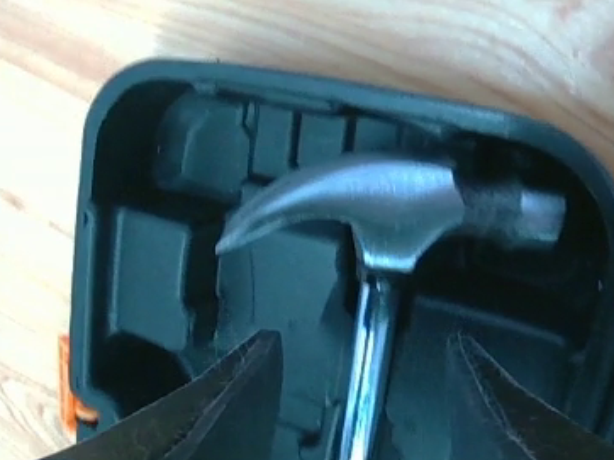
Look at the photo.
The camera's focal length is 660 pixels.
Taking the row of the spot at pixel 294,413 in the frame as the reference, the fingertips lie above it.
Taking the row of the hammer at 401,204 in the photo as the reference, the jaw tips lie below it.
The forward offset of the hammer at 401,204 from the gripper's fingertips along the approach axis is 1.7 centimetres.
